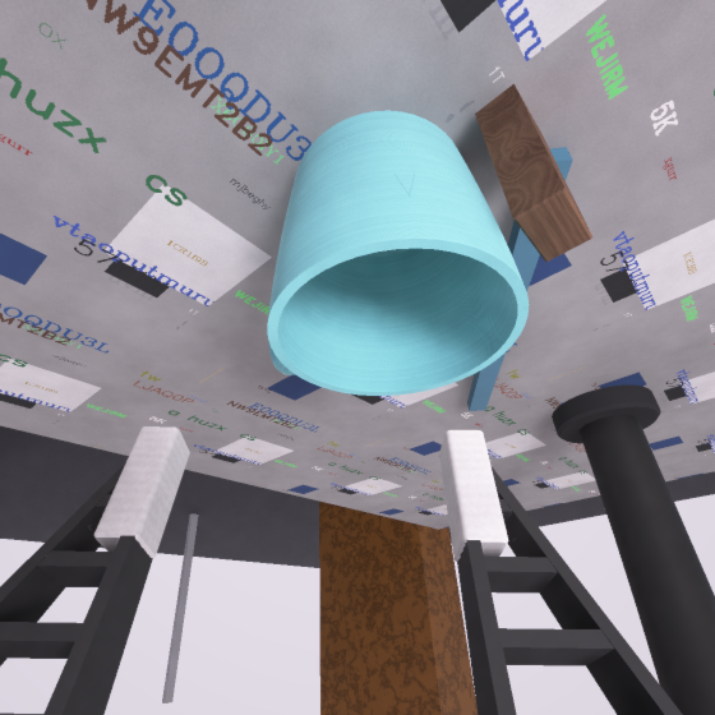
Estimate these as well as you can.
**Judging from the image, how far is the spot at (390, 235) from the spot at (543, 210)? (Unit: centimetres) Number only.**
5

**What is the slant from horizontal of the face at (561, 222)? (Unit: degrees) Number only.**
0

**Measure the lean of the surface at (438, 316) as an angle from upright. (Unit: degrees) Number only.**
5

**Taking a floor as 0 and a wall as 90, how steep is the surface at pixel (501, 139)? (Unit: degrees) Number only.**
90

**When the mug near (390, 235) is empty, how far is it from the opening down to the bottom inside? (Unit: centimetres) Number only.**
8

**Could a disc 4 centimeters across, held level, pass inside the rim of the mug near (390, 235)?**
Yes

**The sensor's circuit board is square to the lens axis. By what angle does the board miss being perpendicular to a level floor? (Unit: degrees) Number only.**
33

